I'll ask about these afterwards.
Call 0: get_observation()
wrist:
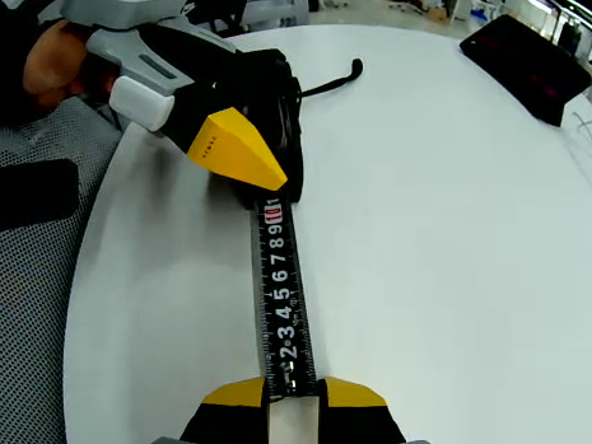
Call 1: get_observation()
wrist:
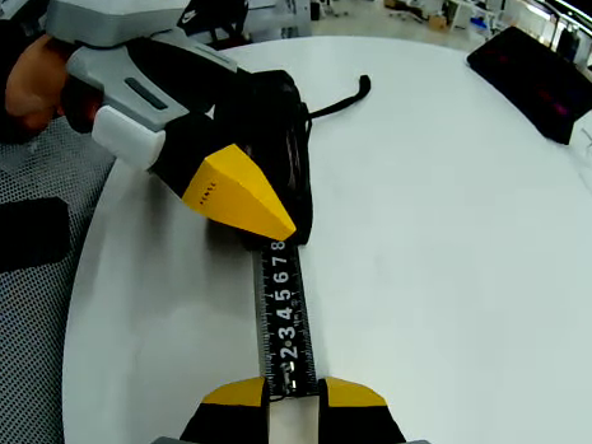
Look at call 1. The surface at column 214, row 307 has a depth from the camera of 5.8 inches.
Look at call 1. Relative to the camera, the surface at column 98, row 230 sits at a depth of 7.4 inches.
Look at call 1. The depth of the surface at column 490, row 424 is 3.6 inches.
